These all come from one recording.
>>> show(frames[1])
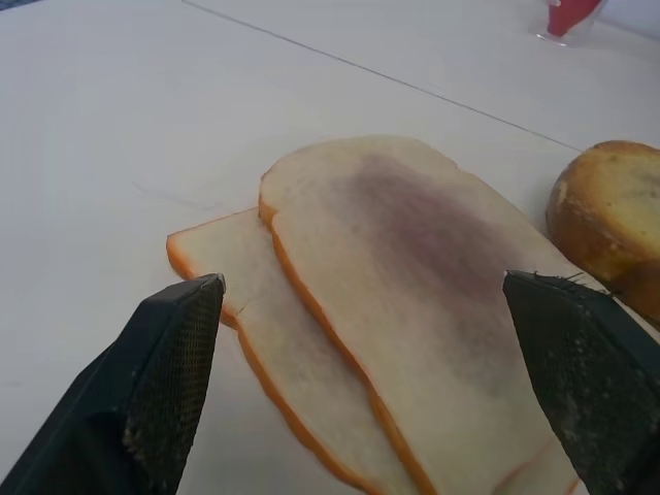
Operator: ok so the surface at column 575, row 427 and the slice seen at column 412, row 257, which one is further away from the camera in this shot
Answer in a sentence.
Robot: Comparing the slice seen at column 412, row 257 and the surface at column 575, row 427, the more distant object is the slice seen at column 412, row 257.
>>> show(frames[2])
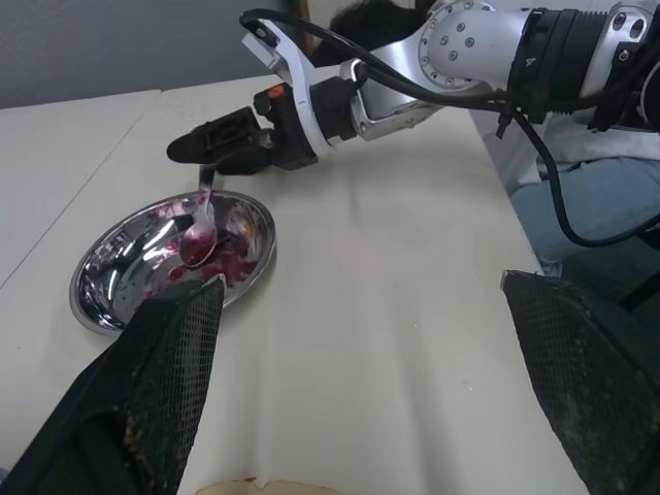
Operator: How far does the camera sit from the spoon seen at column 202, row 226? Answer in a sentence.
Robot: The distance from the camera to the spoon seen at column 202, row 226 is 30.6 cm.
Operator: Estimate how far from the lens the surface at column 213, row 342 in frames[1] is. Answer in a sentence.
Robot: From where the picture was taken, the surface at column 213, row 342 in frames[1] is about 9.3 cm away.
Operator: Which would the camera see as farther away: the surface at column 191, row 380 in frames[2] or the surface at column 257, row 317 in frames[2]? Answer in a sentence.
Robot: Of the pair the surface at column 191, row 380 in frames[2] and the surface at column 257, row 317 in frames[2], the one farther out is the surface at column 257, row 317 in frames[2].
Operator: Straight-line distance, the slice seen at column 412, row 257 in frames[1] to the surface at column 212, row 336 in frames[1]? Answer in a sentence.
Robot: The estimated distance from the surface at column 212, row 336 in frames[1] to the slice seen at column 412, row 257 in frames[1] is 8.1 cm.
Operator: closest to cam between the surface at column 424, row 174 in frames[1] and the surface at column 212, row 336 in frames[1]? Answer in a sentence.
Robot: Checking the surface at column 424, row 174 in frames[1] against the surface at column 212, row 336 in frames[1], the one with less depth is the surface at column 212, row 336 in frames[1].
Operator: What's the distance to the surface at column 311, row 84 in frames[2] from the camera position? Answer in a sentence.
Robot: As far as I can tell, the surface at column 311, row 84 in frames[2] is 28.8 cm from the camera.
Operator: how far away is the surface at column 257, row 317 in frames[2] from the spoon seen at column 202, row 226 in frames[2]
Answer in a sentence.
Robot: The estimated distance from the surface at column 257, row 317 in frames[2] to the spoon seen at column 202, row 226 in frames[2] is 9.6 cm.
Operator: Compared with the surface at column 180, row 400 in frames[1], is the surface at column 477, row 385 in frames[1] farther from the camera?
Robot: Yes
